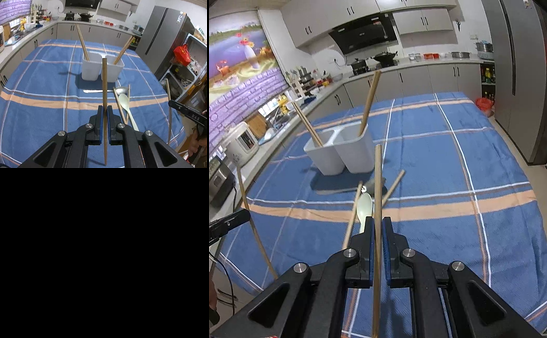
What is the depth value of the blue checked tablecloth @ (40,82)?
(A) 10.9 in
(B) 18.1 in
Answer:
(A) 10.9 in
Tell me how far it is between the brown chopstick @ (104,82) and the grey fridge @ (161,36).
(A) 124.4 in
(B) 70.5 in
(C) 22.7 in
(D) 40.0 in
Answer:
(B) 70.5 in
The grey fridge @ (161,36) is less than 27 in from camera, true?
(A) No
(B) Yes
Answer:
(A) No
How far back from the brown chopstick @ (104,82) is the metal spoon @ (121,90) along the optical axis?
(A) 19.5 in
(B) 9.0 in
(C) 4.2 in
Answer:
(B) 9.0 in
is the pale green spoon @ (126,103) closer than 20 in to the camera
(A) Yes
(B) No
Answer:
(A) Yes
Point (135,44) to the metal spoon @ (121,90), how far?
(A) 139.5 in
(B) 99.4 in
Answer:
(B) 99.4 in
Do you think the knife @ (93,91) or point (161,56) is closer to the camera?
(A) the knife @ (93,91)
(B) point (161,56)
Answer:
(A) the knife @ (93,91)
How far off is the blue checked tablecloth @ (40,82) from the pale green spoon @ (126,103)?
(A) 12.9 in
(B) 25.2 in
Answer:
(A) 12.9 in
